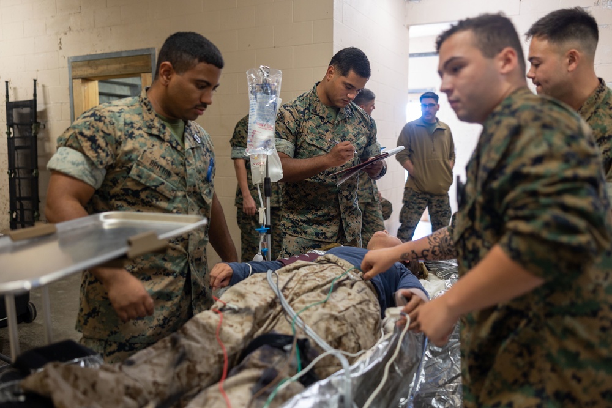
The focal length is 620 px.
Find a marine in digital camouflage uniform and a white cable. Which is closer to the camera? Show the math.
Marine in digital camouflage uniform: at (150, 185), depth ≈ 175.5 cm
White cable: at (322, 356), depth ≈ 150.4 cm
Compare the depths: 150.4 < 175.5
Closer: white cable
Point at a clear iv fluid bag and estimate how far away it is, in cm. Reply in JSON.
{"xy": [262, 109], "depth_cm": 224.0}
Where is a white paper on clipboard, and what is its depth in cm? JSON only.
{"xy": [365, 164], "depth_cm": 228.0}
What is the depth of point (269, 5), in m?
3.34
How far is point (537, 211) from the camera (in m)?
1.17
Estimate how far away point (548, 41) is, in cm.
187.8
